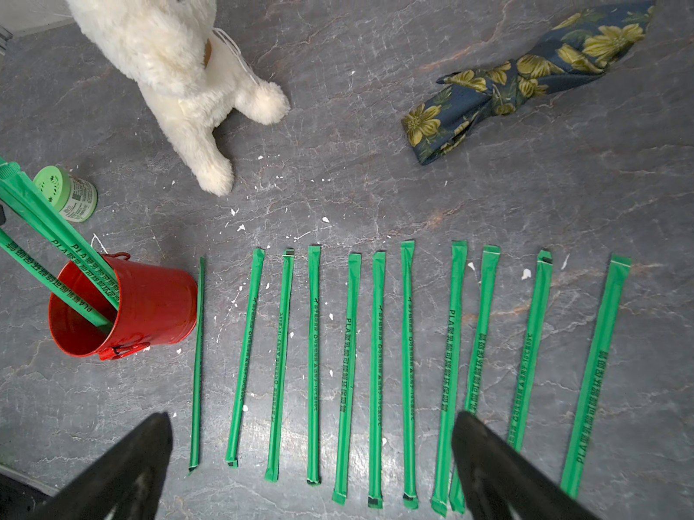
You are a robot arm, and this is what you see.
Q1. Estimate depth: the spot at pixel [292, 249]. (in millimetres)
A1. 344 millimetres

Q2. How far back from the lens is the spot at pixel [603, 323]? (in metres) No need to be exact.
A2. 0.28 metres

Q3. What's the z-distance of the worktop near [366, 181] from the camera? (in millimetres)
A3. 341 millimetres

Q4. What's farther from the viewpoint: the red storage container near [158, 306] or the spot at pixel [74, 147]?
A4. the spot at pixel [74, 147]

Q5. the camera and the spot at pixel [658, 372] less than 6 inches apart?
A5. nope

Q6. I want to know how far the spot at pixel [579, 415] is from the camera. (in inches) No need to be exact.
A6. 11 inches

